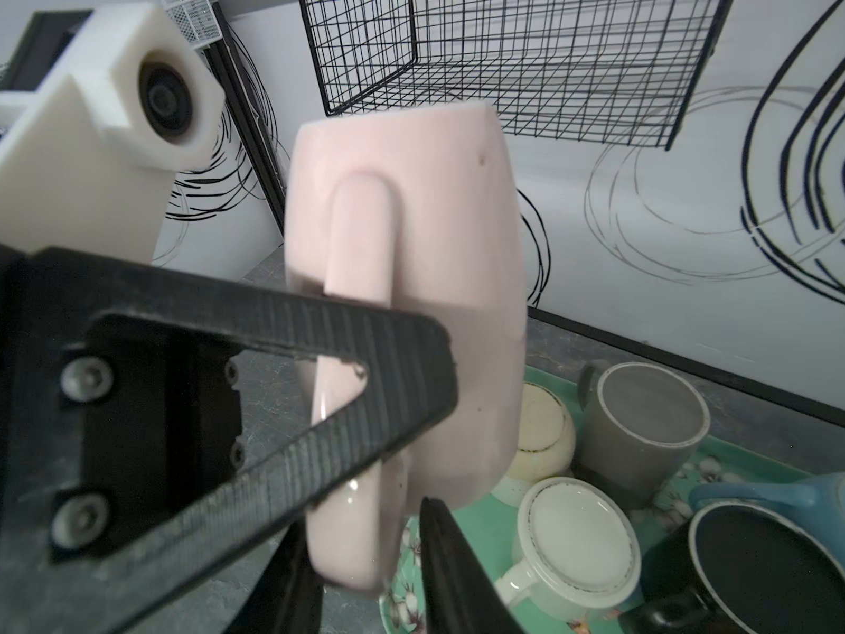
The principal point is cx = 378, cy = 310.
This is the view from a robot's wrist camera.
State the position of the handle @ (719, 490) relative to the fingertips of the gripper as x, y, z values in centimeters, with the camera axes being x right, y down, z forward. (28.3, 8.2, 19.3)
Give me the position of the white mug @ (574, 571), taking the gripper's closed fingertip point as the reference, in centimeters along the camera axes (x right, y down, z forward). (14.6, 12.1, 15.8)
